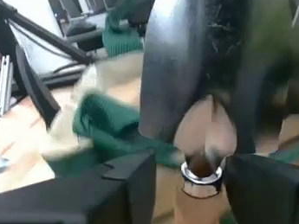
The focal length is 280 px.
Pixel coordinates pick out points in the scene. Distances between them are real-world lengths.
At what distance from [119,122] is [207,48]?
45 millimetres

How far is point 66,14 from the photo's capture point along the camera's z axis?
455.4 cm

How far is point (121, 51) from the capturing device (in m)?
0.20

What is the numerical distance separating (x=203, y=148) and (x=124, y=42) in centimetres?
13.2

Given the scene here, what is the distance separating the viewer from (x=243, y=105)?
0.10 meters

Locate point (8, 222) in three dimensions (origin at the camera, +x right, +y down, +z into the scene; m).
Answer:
(-0.018, 0.014, 0.036)

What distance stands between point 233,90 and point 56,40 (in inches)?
25.37

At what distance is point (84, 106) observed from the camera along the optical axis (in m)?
0.11

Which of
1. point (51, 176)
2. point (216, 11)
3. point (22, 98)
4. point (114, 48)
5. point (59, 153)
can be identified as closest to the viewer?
point (216, 11)

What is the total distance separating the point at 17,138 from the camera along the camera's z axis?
518 mm

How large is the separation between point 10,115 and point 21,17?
22.9 centimetres

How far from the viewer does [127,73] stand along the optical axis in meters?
0.21

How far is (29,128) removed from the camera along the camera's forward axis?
0.54 meters

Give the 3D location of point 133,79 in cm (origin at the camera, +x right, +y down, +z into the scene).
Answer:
(-1.2, -2.4, 21.0)

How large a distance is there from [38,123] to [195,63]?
512 mm

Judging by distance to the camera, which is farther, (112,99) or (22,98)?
(22,98)

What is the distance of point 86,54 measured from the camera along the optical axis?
0.68m

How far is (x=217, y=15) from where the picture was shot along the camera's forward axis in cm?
8.7

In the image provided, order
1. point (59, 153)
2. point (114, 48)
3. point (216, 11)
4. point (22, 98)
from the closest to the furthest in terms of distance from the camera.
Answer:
point (216, 11) < point (59, 153) < point (114, 48) < point (22, 98)

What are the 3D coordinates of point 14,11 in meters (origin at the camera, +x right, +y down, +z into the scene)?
(-0.308, -0.229, 0.659)

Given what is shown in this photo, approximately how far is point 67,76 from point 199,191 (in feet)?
2.30

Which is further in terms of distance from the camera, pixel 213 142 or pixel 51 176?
pixel 51 176
